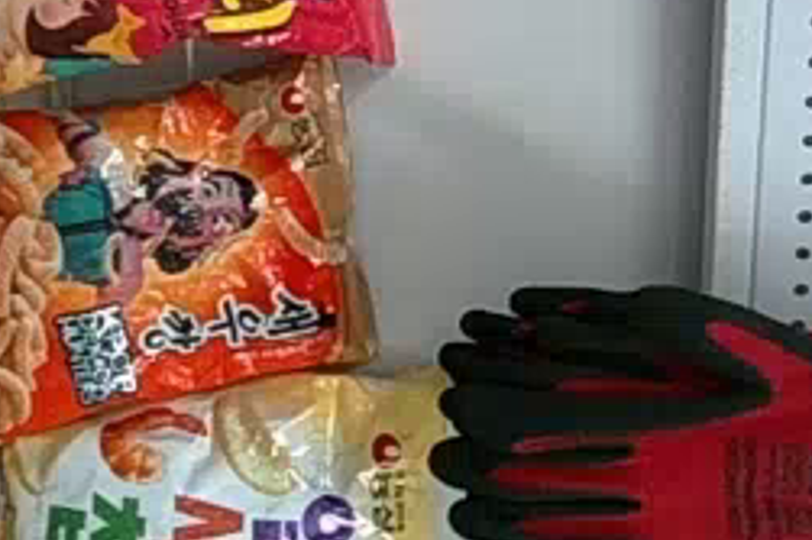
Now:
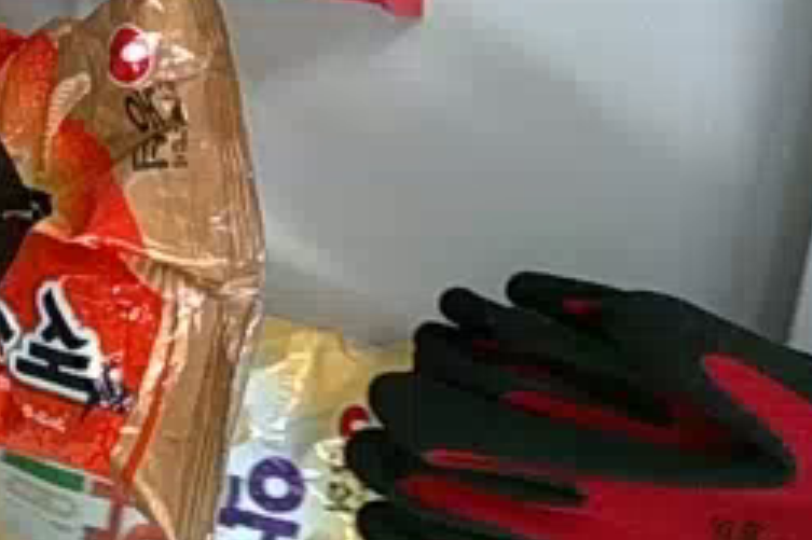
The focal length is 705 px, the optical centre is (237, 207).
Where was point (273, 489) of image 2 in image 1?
[327, 526]
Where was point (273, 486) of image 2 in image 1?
[326, 523]
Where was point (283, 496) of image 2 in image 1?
[336, 530]
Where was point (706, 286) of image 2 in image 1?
[636, 275]
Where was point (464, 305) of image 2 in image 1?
[484, 322]
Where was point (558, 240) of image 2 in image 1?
[521, 259]
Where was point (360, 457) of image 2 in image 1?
[450, 465]
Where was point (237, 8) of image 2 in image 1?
hidden
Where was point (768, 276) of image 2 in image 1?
[677, 260]
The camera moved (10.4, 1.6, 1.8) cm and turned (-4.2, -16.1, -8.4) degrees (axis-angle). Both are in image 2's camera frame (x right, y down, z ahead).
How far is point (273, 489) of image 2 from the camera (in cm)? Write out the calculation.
Same point in image 1: (327, 526)
Lens distortion: small
With the camera's turn undone = (327, 526) rotated by (4.2, 16.1, 8.4) degrees = (487, 510)
Shift in x = 487 - 273 = 214 px
Pixels from centre = 487 - 237 = 250 px
Depth = (focal length * move right - pixels from centre * move ahead) / shift = (705 * 10.4 - 250 * 1.8) / 214 = (7332 - 450) / 214 = 6882 / 214 = 32.2 cm
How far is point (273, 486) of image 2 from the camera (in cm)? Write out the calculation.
Same point in image 1: (326, 523)
Lens distortion: small
With the camera's turn undone = (326, 523) rotated by (4.2, 16.1, 8.4) degrees = (486, 506)
Shift in x = 486 - 273 = 213 px
Pixels from centre = 486 - 237 = 249 px
Depth = (focal length * move right - pixels from centre * move ahead) / shift = (705 * 10.4 - 249 * 1.8) / 213 = (7332 - 448.2) / 213 = 6883.8 / 213 = 32.3 cm
